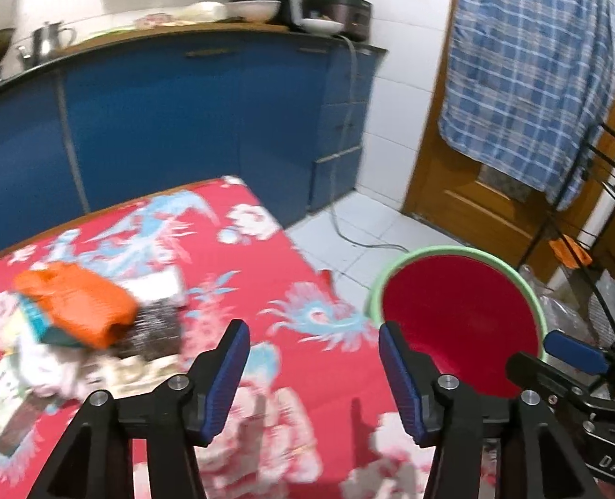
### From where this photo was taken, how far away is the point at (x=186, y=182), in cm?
Its depth is about 71.3 centimeters.

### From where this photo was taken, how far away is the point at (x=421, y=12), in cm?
Its depth is about 85.6 centimeters.

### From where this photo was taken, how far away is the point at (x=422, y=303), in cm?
Its depth is about 43.0 centimeters.

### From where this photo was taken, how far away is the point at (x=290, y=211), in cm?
Its depth is about 119.1 centimeters.

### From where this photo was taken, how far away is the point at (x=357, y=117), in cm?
Its depth is about 123.0 centimeters.

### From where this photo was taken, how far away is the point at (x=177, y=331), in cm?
Its depth is about 19.8 centimeters.

